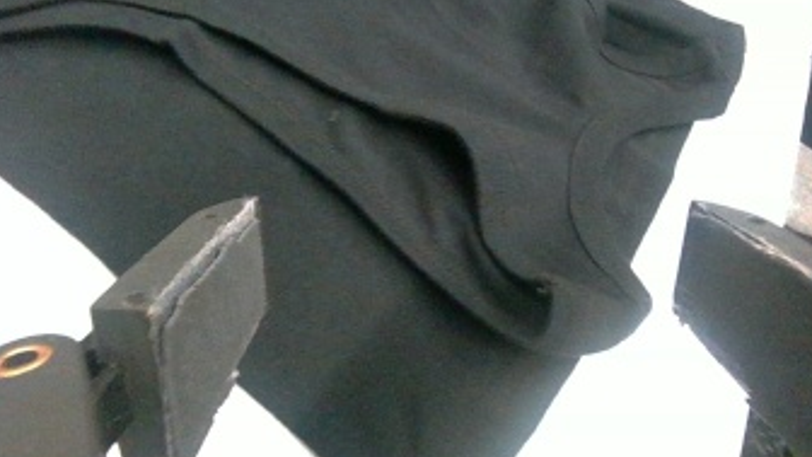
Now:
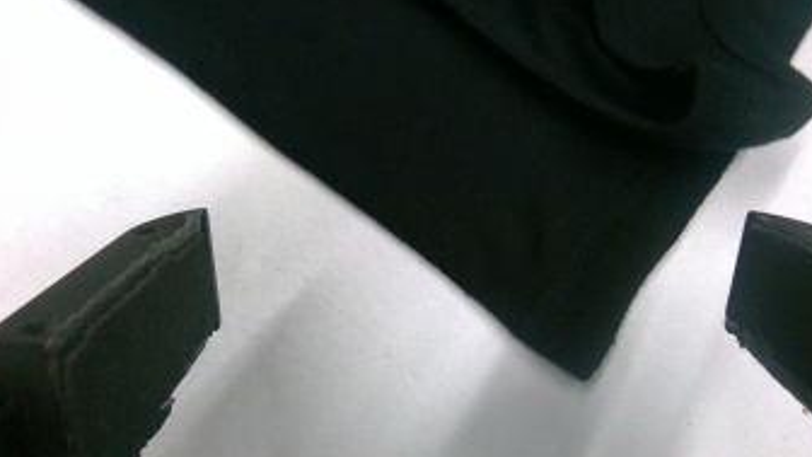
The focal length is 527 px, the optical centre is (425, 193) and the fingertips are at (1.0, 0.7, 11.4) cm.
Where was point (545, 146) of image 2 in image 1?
[428, 340]
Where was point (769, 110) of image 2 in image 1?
[609, 325]
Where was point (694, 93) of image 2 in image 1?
[551, 315]
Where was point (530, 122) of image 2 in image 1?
[417, 315]
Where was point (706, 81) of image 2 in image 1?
[560, 306]
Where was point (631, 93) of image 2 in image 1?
[505, 293]
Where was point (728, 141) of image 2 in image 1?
[576, 351]
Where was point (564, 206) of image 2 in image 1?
[441, 401]
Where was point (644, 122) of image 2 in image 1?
[511, 328]
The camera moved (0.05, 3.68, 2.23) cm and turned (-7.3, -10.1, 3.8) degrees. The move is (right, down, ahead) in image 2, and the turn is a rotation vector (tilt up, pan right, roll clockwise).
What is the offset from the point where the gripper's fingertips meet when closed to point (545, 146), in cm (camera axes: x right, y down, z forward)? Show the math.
In image 1: (428, 340)
Lens distortion: small
With the camera's turn undone = (428, 340) rotated by (7.3, 10.1, -3.8) degrees = (528, 268)
Parallax in y = 268 − 146 = 122 px
Pixels from centre = 268 − 193 = 75 px
Depth = (focal length × move down − pixels from centre × move ahead) ÷ parallax = (527 × 3.68 − 75 × 2.23) ÷ 122 = (1939.36 − 167.25) ÷ 122 = 1772.11 ÷ 122 = 14.5 cm
Right of the camera = (x − centre x) × depth ÷ focal length = (545 − 425) × 14.5 ÷ 527 = 3.3 cm
Down from the camera = (y − centre y) × depth ÷ focal length = (146 − 193) × 14.5 ÷ 527 = -1.3 cm
From the fingertips = (right, down, depth) − fingertips = (3.3, -1.3, 14.5) − (1.0, 0.7, 11.4) = (2.3, -2.0, 3.1) cm
Is that point where the fingertips would close? no
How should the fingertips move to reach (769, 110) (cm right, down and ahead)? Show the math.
In image 1: (609, 325)
Lens distortion: small
With the camera's turn undone = (609, 325) rotated by (7.3, 10.1, -3.8) degrees = (722, 247)
Parallax in y = 247 − 110 = 137 px
Pixels from centre = 247 − 193 = 54 px
Depth = (focal length × move down − pixels from centre × move ahead) ÷ parallax = (527 × 3.68 − 54 × 2.23) ÷ 137 = (1939.36 − 120.42) ÷ 137 = 1818.94 ÷ 137 = 13.3 cm
Right of the camera = (x − centre x) × depth ÷ focal length = (769 − 425) × 13.3 ÷ 527 = 8.7 cm
Down from the camera = (y − centre y) × depth ÷ focal length = (110 − 193) × 13.3 ÷ 527 = -2.1 cm
From the fingertips = (right, down, depth) − fingertips = (8.7, -2.1, 13.3) − (1.0, 0.7, 11.4) = (7.7, -2.8, 1.9) cm
Is that point where the fingertips would close? no
